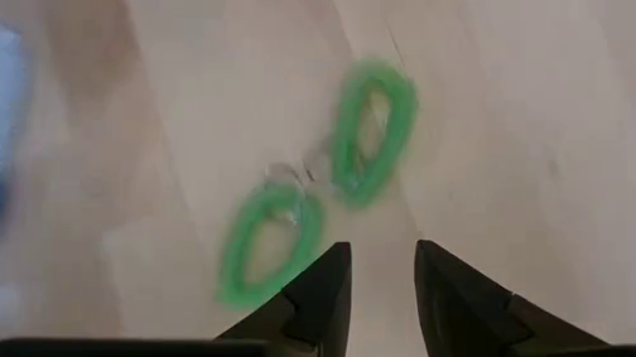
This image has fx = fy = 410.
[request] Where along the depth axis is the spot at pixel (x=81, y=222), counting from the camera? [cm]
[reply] 22.2
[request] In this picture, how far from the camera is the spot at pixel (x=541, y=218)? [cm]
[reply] 16.9
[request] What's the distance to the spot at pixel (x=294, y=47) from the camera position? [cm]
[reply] 20.2
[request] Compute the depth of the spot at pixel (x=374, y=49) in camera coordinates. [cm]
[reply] 19.3
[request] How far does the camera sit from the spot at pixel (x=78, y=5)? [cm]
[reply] 23.0
